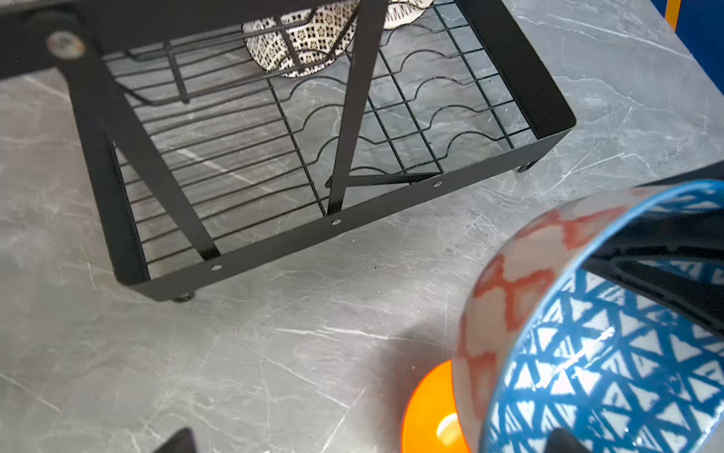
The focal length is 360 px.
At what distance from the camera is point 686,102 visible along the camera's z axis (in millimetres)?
485

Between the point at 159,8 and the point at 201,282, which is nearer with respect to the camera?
the point at 159,8

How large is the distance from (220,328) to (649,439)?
288mm

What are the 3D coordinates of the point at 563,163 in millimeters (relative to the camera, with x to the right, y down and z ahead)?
(237, -68, 419)

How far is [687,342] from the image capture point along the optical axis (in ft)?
0.43

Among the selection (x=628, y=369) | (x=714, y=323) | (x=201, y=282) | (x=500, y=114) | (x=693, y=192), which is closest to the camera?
(x=693, y=192)

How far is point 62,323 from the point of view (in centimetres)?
29.0

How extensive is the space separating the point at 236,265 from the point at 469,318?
223 millimetres

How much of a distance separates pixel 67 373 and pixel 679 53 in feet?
2.64

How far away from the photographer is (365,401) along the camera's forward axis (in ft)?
0.98

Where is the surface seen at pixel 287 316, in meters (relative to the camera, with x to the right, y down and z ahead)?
(-0.065, 0.074, 0.315)

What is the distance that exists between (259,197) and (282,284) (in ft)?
0.27

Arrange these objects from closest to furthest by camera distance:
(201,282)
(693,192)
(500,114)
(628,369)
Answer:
(693,192) → (628,369) → (201,282) → (500,114)

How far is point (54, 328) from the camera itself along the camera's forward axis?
0.945 feet

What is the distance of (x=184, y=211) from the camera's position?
7.61 inches

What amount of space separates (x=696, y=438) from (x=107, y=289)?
378mm

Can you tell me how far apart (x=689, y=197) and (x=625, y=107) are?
467 millimetres

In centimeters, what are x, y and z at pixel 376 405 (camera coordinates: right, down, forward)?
(1.2, 14.3, 30.0)

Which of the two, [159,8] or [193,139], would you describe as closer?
[159,8]

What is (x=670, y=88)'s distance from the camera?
0.49m

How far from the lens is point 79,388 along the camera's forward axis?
276 millimetres

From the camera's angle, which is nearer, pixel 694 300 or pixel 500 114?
pixel 694 300

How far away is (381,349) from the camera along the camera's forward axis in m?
0.32
